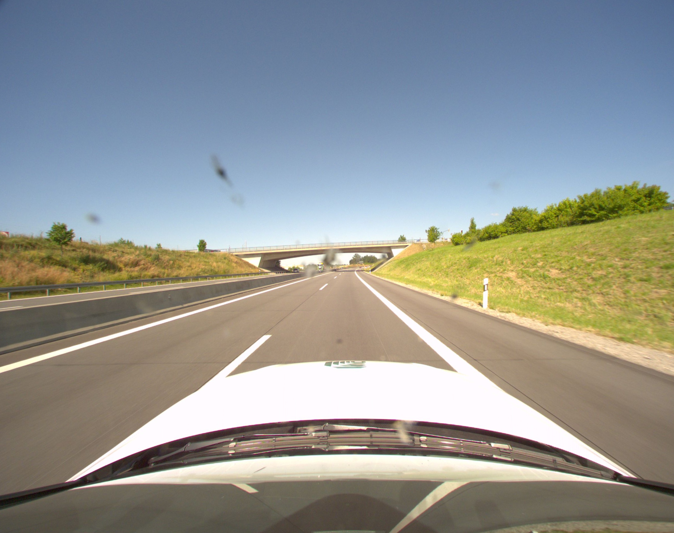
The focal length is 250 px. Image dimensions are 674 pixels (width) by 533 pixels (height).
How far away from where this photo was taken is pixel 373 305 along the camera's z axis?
9.90 meters

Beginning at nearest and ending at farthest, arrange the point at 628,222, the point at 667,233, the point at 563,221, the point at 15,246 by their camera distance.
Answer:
the point at 667,233 < the point at 628,222 < the point at 563,221 < the point at 15,246

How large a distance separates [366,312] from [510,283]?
11132 millimetres

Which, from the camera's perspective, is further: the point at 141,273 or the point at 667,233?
the point at 141,273

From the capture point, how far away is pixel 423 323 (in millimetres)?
6510

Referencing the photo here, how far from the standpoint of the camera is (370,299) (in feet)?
38.9

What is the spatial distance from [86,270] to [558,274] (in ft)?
131

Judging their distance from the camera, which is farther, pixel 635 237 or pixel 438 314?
pixel 635 237

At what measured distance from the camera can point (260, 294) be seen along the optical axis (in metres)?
14.8

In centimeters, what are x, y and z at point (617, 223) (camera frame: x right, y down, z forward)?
(1539, -228, 1409)

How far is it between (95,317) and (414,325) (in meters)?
8.32

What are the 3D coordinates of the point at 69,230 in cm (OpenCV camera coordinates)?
(-2767, -346, 2565)

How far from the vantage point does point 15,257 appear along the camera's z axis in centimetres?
2153

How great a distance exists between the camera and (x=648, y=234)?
10952 millimetres

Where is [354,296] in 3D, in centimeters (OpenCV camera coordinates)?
(66, 160, 1322)

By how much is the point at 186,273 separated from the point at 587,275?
4523cm

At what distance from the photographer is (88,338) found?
5.54 metres

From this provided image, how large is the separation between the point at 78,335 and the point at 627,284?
1675 centimetres

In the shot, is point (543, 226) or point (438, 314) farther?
point (543, 226)

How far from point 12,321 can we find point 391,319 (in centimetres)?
824

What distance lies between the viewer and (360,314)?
8.09 meters

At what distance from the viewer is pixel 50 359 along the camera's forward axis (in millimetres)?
4389

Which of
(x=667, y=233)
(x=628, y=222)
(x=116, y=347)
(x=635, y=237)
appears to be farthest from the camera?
(x=628, y=222)
